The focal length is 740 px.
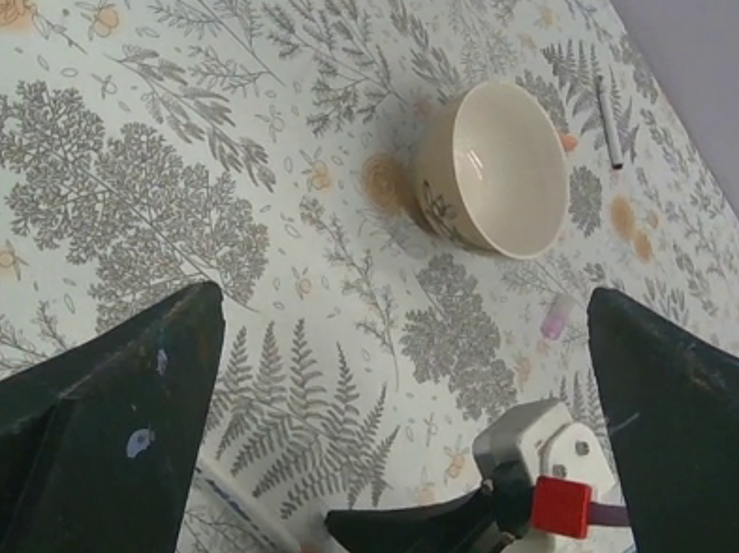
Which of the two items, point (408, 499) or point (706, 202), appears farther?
point (706, 202)

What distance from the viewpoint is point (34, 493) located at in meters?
0.08

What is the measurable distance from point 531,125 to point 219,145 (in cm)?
21.4

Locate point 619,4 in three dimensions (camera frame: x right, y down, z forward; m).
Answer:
(0.250, -0.271, 0.705)

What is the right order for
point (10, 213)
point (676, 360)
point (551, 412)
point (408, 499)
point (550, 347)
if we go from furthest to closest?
1. point (550, 347)
2. point (408, 499)
3. point (10, 213)
4. point (551, 412)
5. point (676, 360)

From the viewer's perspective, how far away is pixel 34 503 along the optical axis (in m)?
0.08

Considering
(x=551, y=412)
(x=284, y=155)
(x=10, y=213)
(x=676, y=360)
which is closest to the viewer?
(x=676, y=360)

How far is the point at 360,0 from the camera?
0.48 meters

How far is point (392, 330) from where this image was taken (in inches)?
18.32

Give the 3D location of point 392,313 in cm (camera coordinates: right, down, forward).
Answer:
(1.5, 2.2, 46.7)

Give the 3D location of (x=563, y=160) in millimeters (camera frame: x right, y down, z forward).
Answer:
(134, -80, 497)

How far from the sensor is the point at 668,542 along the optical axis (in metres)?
0.11

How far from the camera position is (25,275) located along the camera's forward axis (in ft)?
1.09

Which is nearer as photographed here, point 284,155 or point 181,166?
point 181,166

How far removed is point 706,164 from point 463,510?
607mm

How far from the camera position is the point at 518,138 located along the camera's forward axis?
49.6 centimetres

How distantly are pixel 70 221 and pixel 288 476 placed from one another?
0.17 metres

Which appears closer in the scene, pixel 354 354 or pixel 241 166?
pixel 241 166

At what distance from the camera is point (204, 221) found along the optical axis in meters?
0.39

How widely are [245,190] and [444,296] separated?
0.531 feet

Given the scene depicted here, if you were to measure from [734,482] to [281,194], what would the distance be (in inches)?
14.11

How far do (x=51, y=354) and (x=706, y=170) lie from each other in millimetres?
703

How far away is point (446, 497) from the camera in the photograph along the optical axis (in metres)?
0.48
